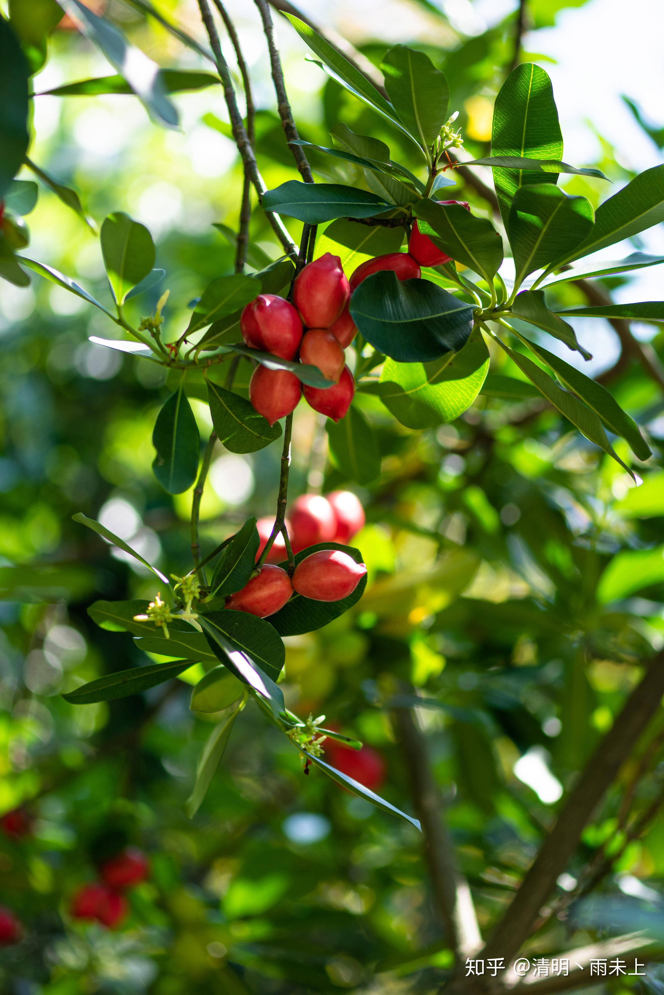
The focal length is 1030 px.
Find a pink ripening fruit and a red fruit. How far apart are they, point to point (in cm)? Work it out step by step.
Pink ripening fruit: pixel (321, 292), depth ≈ 52.9 cm
Red fruit: pixel (328, 575), depth ≈ 55.9 cm
Offset in the image plane ≈ 14.7 cm
Depth offset = 55.9 - 52.9 = 3.0 cm
Straight-line distance = √(offset in the image plane² + depth offset²) = √(14.7² + 3.0²) = 15.0 cm
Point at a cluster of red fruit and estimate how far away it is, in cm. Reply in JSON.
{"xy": [320, 327], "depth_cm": 54.1}
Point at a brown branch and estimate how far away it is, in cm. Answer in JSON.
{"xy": [438, 842], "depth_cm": 104.0}
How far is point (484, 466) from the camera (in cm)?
121.3
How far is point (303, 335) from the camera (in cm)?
54.4
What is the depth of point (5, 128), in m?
0.467
